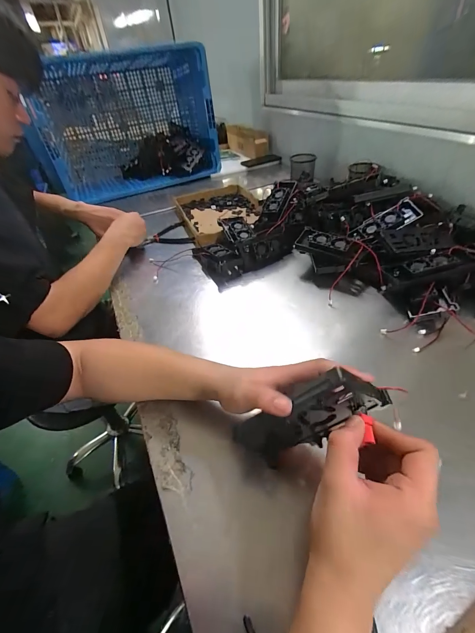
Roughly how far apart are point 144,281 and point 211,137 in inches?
35.09

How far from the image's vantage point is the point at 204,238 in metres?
0.76

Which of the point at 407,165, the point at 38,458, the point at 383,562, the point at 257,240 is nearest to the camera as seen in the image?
the point at 383,562

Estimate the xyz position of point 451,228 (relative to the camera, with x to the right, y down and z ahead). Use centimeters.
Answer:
(43.6, -17.9, 57.0)

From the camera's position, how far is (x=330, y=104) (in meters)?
0.89

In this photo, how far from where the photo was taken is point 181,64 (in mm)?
1097

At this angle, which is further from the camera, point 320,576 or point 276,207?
point 276,207

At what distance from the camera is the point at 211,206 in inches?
37.18

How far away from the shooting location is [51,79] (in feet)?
3.49

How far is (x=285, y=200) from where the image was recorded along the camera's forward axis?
0.71m

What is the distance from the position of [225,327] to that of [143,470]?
84.0 cm

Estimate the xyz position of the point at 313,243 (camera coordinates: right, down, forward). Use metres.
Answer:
(0.163, -0.156, 0.598)

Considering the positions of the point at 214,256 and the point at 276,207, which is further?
the point at 276,207

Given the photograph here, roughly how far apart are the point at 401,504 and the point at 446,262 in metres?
0.46

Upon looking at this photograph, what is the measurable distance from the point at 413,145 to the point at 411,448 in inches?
32.00

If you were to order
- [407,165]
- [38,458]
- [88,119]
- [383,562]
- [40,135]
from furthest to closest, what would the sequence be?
[88,119], [38,458], [40,135], [407,165], [383,562]

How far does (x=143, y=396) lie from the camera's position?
380 millimetres

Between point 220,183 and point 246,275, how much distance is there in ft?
2.24

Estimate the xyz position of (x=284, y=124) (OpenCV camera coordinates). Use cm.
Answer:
(19.9, -80.9, 118.3)

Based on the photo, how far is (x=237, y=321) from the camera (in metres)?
0.56

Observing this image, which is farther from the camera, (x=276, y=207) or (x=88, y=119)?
(x=88, y=119)

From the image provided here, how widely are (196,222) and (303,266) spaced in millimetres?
373

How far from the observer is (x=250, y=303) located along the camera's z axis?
58.8 cm
